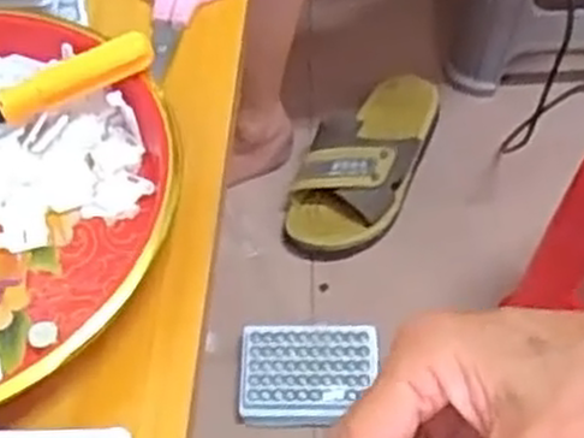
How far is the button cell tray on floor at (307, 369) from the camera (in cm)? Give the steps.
Edges: (237, 375), (377, 375)
Physical span ≈ 13.6 cm
Span in pixels = 377 - 237 = 140 px
Focal length ≈ 910 px
Depth = focal length × physical span / span in pixels = 910 × 13.6 / 140 = 88.4 cm
